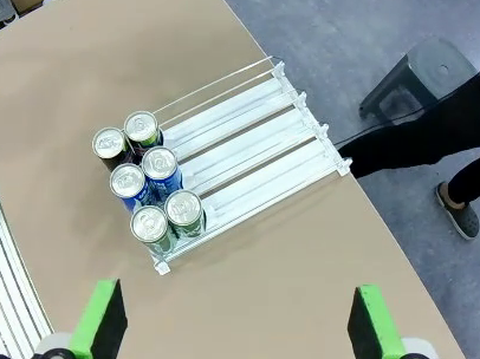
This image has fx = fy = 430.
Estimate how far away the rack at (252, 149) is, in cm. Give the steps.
Real size ≈ 23.2 cm
Edges: (193, 107), (253, 215)
Size in the image = √((253 - 193)² + (215 - 107)²) = 124 px
Depth = focal length × real size / size in the image = 430 × 23.2 / 124 = 80.5 cm
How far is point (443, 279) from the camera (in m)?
1.601
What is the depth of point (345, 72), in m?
1.862
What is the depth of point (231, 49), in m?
0.838
